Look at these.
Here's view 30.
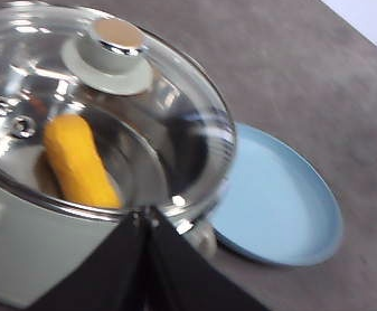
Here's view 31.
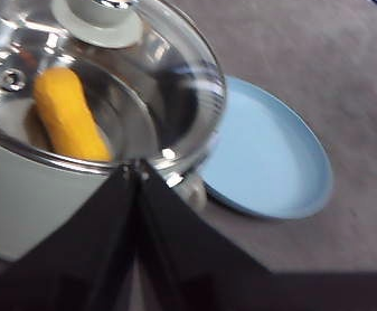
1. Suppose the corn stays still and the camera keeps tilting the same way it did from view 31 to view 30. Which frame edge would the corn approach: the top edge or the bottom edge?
The bottom edge
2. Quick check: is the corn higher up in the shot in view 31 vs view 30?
Yes
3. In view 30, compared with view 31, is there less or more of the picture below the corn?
Less
